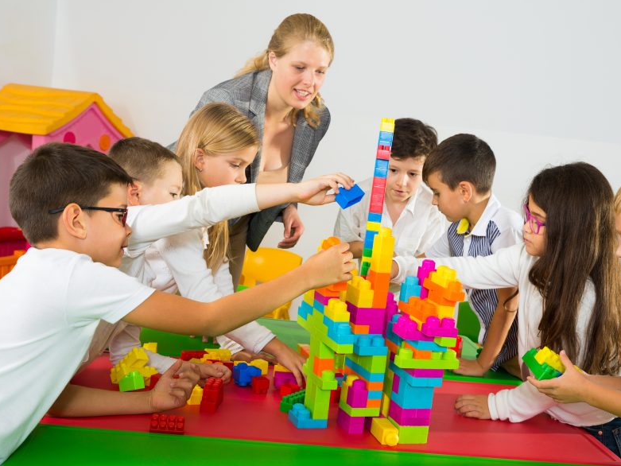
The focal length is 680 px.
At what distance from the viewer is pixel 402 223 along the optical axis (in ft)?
8.28

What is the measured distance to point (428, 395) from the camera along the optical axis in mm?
1234

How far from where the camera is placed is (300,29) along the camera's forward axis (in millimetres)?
2262

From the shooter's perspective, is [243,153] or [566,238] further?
[243,153]

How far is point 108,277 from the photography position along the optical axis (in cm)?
115

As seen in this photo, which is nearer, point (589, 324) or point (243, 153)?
point (589, 324)

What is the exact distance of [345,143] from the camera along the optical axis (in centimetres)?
364

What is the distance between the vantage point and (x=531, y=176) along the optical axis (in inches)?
143

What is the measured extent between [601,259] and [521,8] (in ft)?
7.90

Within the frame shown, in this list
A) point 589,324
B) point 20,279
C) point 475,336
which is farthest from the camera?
point 475,336

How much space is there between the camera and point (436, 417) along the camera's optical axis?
1.42 m

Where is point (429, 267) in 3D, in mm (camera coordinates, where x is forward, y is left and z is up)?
(1277, -224, -65)

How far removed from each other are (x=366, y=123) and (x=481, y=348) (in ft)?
5.90

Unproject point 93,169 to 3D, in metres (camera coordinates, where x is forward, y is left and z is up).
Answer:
(1.26, 0.40, 0.12)

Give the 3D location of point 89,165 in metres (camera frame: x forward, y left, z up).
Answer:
(1.27, 0.40, 0.12)

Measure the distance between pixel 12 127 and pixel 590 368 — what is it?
2668mm

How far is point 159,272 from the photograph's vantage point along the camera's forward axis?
1870 millimetres

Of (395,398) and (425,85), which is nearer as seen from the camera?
(395,398)

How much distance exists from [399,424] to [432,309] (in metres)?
0.23

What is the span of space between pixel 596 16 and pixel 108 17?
2.63 meters

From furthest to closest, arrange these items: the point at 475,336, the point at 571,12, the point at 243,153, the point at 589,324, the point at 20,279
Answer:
the point at 571,12 → the point at 475,336 → the point at 243,153 → the point at 589,324 → the point at 20,279

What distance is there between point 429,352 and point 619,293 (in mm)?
612

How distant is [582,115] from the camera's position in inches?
143
